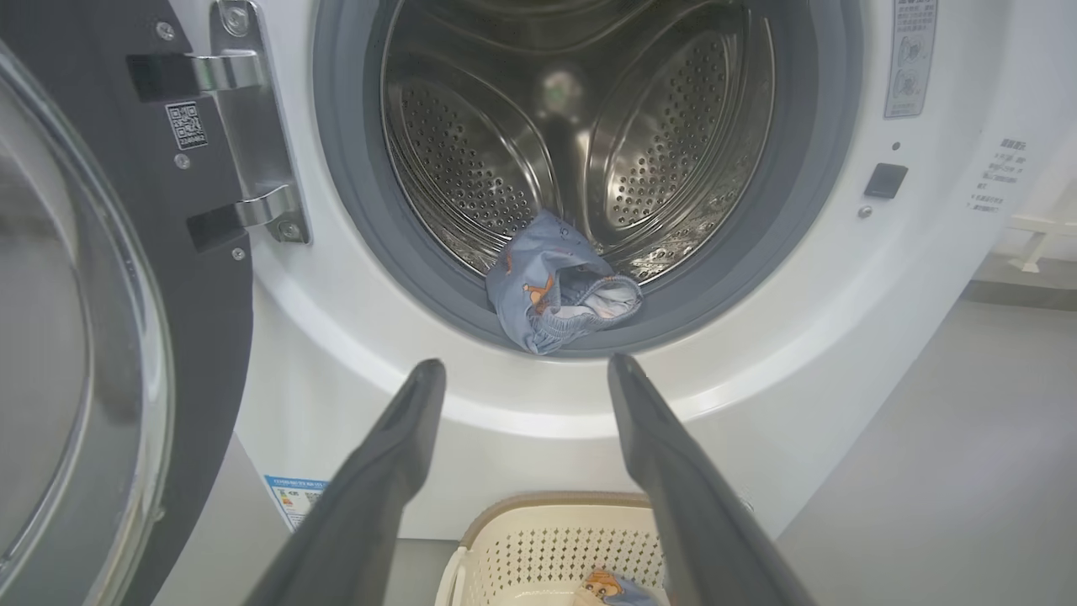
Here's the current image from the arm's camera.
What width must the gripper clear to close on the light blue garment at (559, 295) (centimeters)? 10.5
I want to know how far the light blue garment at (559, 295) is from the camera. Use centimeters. 34.5
